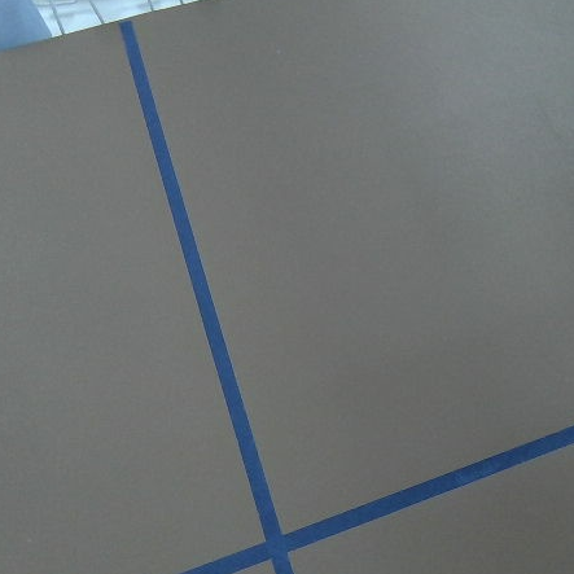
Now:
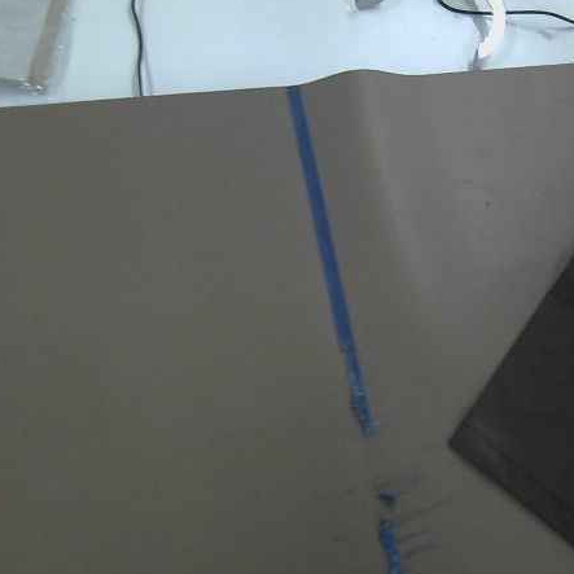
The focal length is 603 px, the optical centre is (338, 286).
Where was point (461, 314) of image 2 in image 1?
out of view
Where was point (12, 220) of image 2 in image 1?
[412, 40]
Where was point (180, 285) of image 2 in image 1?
[553, 68]
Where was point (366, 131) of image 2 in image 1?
out of view
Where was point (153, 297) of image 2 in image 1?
[537, 79]
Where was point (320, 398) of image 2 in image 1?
out of view
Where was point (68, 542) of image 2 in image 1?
[542, 248]
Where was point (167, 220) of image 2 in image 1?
[526, 22]
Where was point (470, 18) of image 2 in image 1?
out of view
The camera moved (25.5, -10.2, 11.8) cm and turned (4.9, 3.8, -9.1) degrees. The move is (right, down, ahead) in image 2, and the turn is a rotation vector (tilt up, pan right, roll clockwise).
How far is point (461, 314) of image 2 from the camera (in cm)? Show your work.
In image 1: out of view, so can't triangulate
Depth by eye ≈ 39.4 cm
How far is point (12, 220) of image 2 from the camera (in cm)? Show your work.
In image 1: (412, 40)
Lens distortion: small
Corrected for the turn = (412, 40) rotated by (-4.9, -3.8, 9.1) degrees = (403, 111)
Parallax in x = 403 - 12 = 391 px
Pixels from centre = 403 - 338 = 65 px
Depth = (focal length · move right - pixels from centre · move ahead) / parallax = (603 · 25.5 - 65 · 11.8) / 391 = (15376.5 - 767) / 391 = 14609.5 / 391 = 37.4 cm
